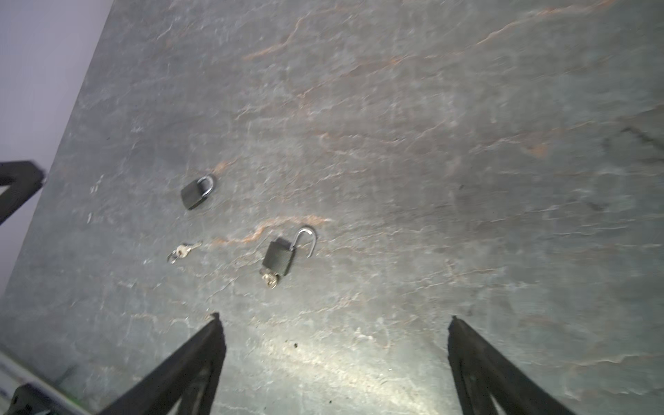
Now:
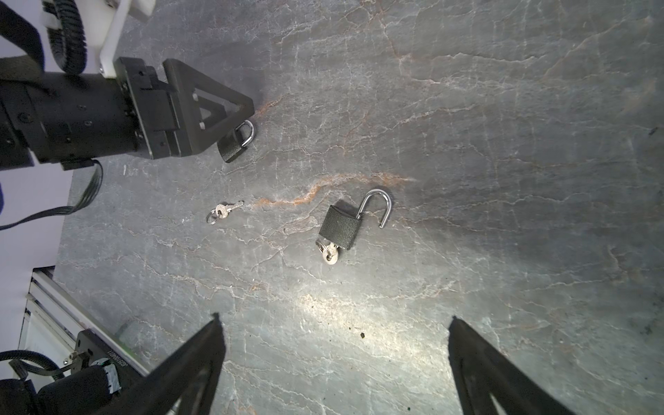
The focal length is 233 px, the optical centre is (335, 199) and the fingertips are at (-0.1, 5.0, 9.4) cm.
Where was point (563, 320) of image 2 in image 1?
[425, 313]
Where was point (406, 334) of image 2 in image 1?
[327, 339]
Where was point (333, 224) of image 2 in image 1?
[272, 256]
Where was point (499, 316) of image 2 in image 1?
[387, 315]
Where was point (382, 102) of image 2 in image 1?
[309, 165]
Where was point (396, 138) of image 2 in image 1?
[318, 190]
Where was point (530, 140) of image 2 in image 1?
[399, 192]
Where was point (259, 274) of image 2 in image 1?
[213, 304]
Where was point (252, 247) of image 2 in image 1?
[207, 281]
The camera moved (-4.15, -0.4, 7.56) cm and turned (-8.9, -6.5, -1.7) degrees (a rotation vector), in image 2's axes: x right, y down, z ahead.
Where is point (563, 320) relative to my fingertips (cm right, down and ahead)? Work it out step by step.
Match in image 1: (425, 313)
Lens distortion: small
With the camera's turn undone = (425, 313) rotated by (8.9, 6.5, 1.7) degrees = (447, 278)
Disparity in x = 447 - 563 = -116 px
Pixels from centre = 447 - 335 = 112 px
Depth = (focal length * move right - pixels from centre * move ahead) / disparity = (233 * (-4.15) - 112 * 7.56) / (-116) = (-966.95 - 846.72) / (-116) = -1813.67 / (-116) = 15.6 cm
Right of the camera: about 15.3 cm
Down from the camera: about 7.6 cm
Offset = (right, down, depth) - fingertips = (15.3, 7.6, 15.6) - (-0.1, 5.0, 9.4) = (15.4, 2.6, 6.2) cm
Between the fingers? no
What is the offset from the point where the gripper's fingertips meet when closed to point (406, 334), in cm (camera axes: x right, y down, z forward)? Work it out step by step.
Match in image 1: (327, 339)
Lens distortion: small
With the camera's turn undone = (327, 339) rotated by (8.9, 6.5, 1.7) degrees = (350, 294)
Disparity in x = 350 - 406 = -56 px
Pixels from centre = 350 - 335 = 15 px
Depth = (focal length * move right - pixels from centre * move ahead) / disparity = (233 * (-4.15) - 15 * 7.56) / (-56) = (-966.95 - 113.4) / (-56) = -1080.35 / (-56) = 19.3 cm
Right of the camera: about 5.8 cm
Down from the camera: about 10.5 cm
Offset = (right, down, depth) - fingertips = (5.8, 10.5, 19.3) - (-0.1, 5.0, 9.4) = (5.9, 5.5, 9.9) cm
Between the fingers? no
